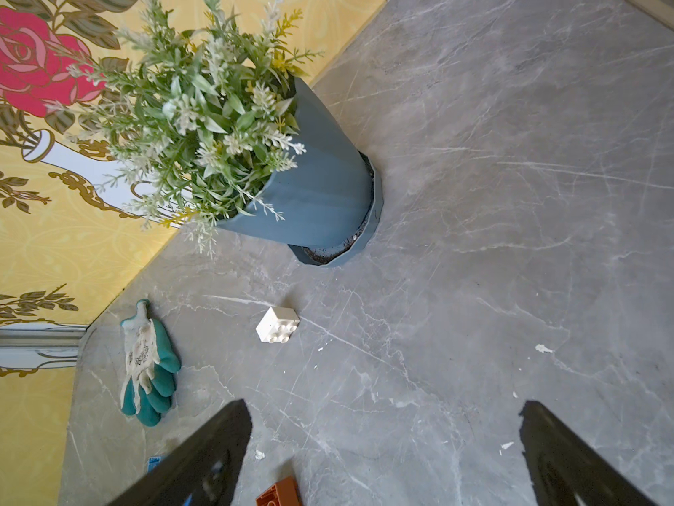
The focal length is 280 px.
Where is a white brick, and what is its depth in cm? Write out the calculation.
Pixel: (278, 331)
Edge pixels: (263, 316), (290, 334)
Apparent size = √((290 - 263)² + (334 - 316)²) = 32 px
True size ≈ 3.7 cm
Depth = focal length × true size / apparent size = 280 × 3.7 / 32 = 32.4 cm
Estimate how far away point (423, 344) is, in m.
0.248
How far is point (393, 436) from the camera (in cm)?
24.3
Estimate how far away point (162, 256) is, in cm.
57.6
